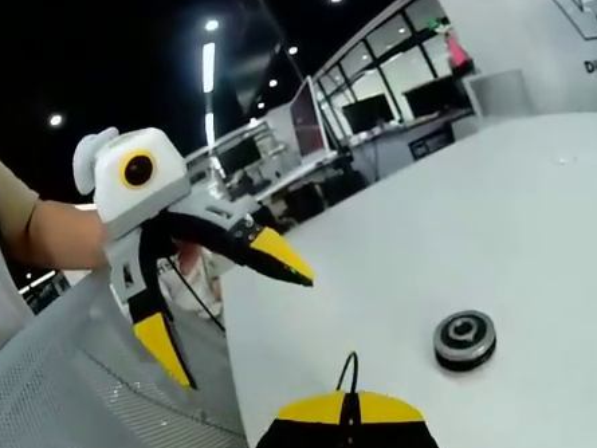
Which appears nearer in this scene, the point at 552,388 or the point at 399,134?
the point at 552,388

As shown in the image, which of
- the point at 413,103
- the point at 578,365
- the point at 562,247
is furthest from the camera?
the point at 413,103

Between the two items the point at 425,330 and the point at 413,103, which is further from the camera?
the point at 413,103

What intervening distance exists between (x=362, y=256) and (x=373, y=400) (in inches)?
11.42

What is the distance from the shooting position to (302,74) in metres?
0.819

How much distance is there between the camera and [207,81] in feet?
10.108

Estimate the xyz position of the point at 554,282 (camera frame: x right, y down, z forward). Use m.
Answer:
(0.196, 0.041, 0.150)

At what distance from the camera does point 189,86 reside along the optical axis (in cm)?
319.9

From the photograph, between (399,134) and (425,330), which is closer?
(425,330)

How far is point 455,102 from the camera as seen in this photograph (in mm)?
2356

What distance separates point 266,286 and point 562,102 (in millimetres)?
2486

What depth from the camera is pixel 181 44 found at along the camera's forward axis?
2.335 metres

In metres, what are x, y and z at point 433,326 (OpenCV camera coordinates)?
(0.102, 0.078, 0.188)

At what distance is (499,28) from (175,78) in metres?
3.356

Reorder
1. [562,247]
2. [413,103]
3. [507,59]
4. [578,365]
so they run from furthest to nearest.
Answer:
[413,103] → [507,59] → [562,247] → [578,365]

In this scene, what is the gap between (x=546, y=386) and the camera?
0.296 feet

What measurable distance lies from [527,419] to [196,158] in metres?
5.063

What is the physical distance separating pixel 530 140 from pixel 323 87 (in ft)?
14.810

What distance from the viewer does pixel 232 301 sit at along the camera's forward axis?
0.447m

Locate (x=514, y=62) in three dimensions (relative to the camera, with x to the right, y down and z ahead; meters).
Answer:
(1.632, -1.386, 1.513)

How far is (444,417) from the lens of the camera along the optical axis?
11.6 cm

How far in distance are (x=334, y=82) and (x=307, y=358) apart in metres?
4.744

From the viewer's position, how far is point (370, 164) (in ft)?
7.747
